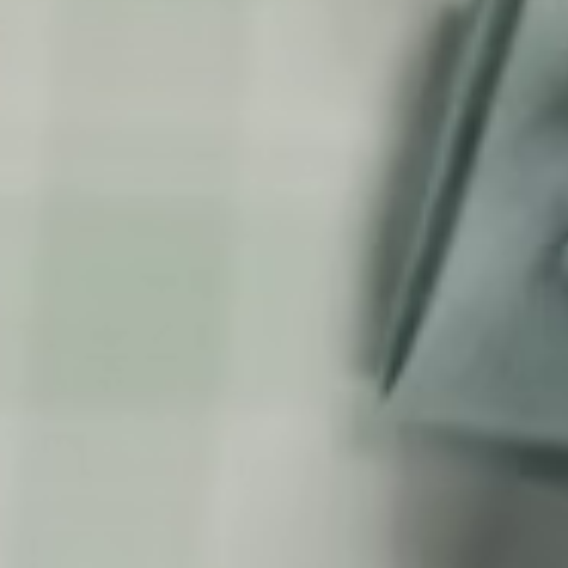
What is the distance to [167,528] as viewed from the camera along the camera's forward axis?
29.2cm

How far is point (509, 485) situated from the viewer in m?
0.315

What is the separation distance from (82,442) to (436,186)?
92 mm

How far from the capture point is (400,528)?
307 mm

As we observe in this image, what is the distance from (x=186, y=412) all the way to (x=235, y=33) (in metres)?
0.079

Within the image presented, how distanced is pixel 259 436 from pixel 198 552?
0.028 m

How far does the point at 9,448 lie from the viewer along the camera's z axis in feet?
0.924

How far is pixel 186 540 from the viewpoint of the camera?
0.293 m

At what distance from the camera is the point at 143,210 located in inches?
11.33

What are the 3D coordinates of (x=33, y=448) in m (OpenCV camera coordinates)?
(-0.051, 0.034, 0.283)

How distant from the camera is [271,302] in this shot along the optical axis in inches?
11.67

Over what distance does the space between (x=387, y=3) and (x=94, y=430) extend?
108mm

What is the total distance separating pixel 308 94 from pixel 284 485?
0.271 ft

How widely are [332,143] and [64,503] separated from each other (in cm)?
9.4

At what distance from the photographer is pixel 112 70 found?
0.285 metres

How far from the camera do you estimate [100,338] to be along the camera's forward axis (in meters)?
0.286

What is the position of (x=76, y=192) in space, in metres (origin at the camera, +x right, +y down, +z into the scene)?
(-0.042, -0.019, 0.284)

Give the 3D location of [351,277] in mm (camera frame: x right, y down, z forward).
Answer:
(14, -1, 301)
